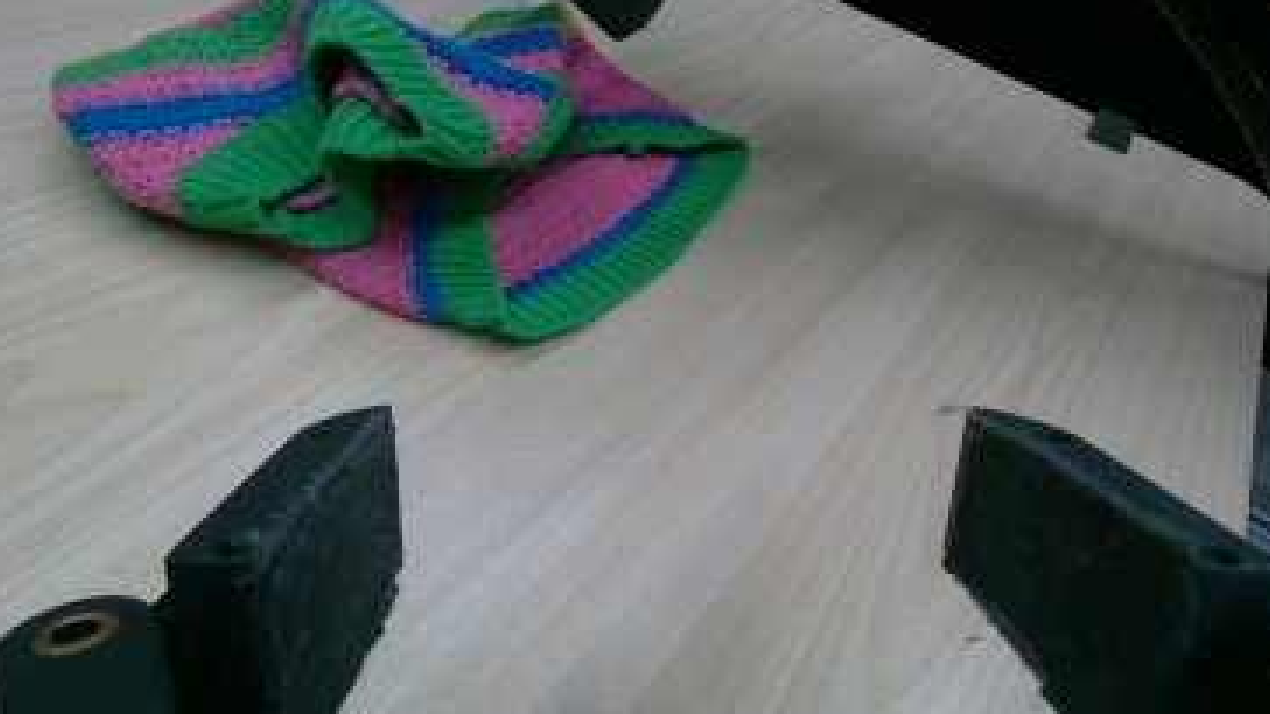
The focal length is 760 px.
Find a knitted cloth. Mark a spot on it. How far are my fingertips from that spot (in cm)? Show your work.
Where the fingertips would meet: pixel (677, 449), depth ≈ 11.2 cm
Knitted cloth: pixel (481, 183), depth ≈ 22.9 cm
Forward = object depth - fingertip depth = 22.9 - 11.2 = 11.7 cm
Right of the fingertips ≈ -4.8 cm
Down from the fingertips ≈ -7.4 cm
Straight-line distance = sqrt(forward^2 + right^2 + down^2) = sqrt(11.7^2 + (-4.8)^2 + (-7.4)^2) = 14.7 cm
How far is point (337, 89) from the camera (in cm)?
19.0
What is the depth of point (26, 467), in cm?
15.5
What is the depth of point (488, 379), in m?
0.196
